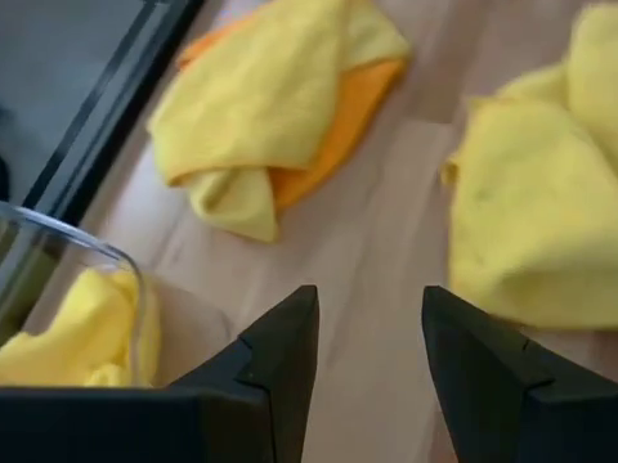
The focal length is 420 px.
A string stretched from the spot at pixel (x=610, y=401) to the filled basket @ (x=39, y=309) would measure 40.3 cm.
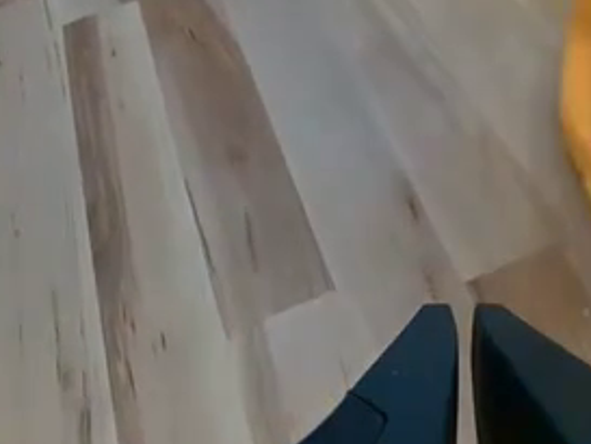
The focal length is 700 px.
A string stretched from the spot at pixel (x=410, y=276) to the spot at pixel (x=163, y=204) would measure 11.6 cm.
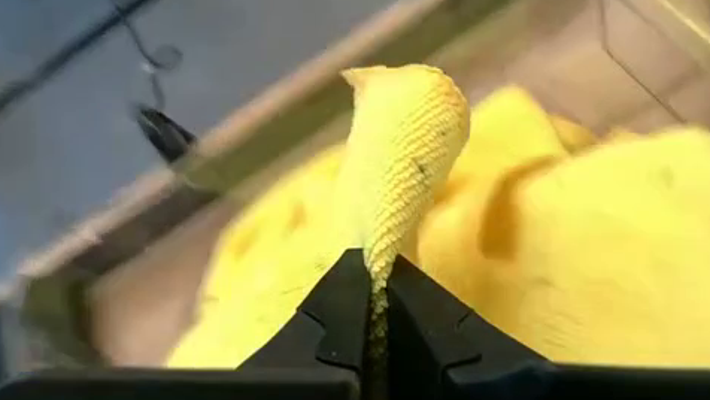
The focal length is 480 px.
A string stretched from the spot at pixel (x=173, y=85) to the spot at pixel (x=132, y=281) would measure 136.5 cm.
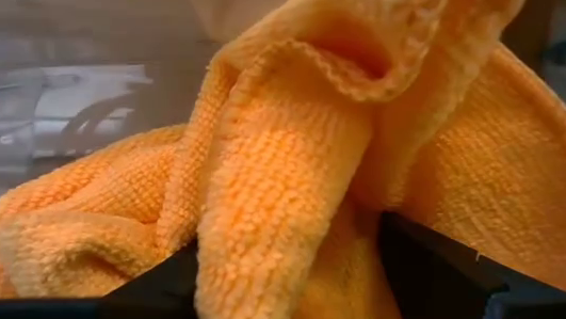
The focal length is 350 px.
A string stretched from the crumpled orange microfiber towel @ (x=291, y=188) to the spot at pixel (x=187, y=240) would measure 3.0 cm.
